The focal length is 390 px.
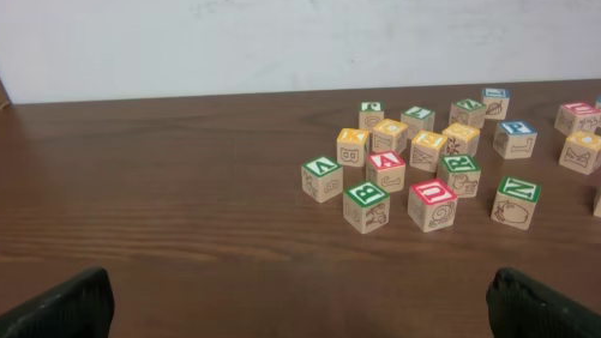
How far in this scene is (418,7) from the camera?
53.8 centimetres

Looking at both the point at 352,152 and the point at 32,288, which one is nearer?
the point at 32,288

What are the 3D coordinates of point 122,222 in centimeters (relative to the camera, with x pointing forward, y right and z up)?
(37.4, -17.1, -5.1)

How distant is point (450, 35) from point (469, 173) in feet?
0.952

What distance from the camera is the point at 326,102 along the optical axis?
0.573 metres

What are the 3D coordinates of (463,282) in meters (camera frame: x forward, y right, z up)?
(0.292, 0.121, -0.084)

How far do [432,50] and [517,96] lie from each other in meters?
0.135

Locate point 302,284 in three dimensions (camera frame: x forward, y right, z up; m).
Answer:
(0.301, 0.002, -0.088)

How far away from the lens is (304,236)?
343mm

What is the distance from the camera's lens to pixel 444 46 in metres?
0.565

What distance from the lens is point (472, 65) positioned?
580mm

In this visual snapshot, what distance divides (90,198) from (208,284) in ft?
0.636

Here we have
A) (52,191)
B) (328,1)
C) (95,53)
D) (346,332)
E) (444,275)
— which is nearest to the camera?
(346,332)

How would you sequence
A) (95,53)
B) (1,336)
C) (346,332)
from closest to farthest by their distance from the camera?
1. (1,336)
2. (346,332)
3. (95,53)

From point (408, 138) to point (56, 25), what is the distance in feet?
1.777

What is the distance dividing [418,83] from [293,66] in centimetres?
19.5

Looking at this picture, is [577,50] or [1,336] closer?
[1,336]

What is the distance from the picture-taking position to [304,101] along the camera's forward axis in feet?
1.898

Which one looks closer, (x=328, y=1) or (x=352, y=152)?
(x=352, y=152)

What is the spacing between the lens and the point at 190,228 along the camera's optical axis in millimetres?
361

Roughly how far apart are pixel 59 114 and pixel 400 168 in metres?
0.534

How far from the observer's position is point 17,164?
1.579 feet

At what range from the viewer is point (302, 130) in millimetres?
506
